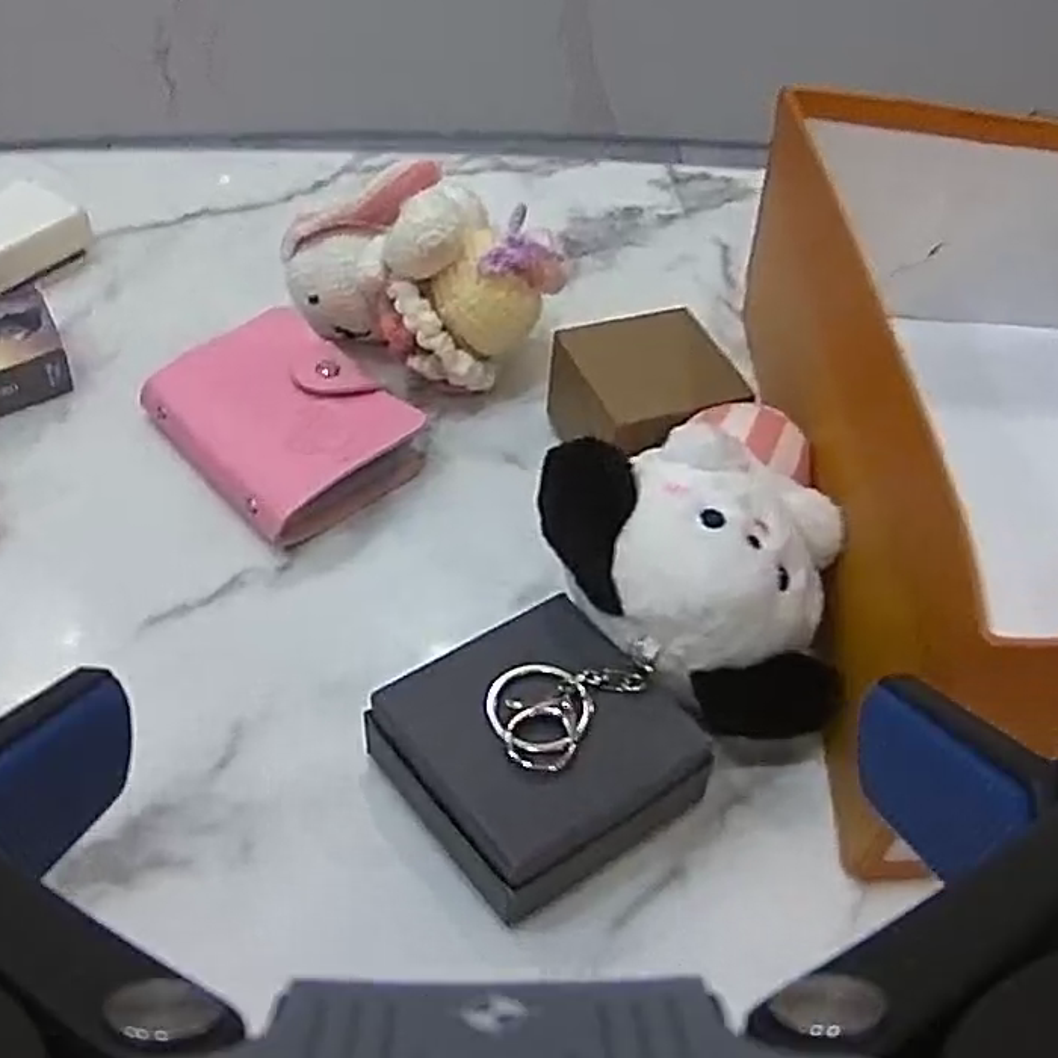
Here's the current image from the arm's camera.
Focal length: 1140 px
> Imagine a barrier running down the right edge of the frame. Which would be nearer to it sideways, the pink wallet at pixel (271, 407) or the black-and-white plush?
the black-and-white plush
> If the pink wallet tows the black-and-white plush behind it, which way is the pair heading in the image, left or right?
left
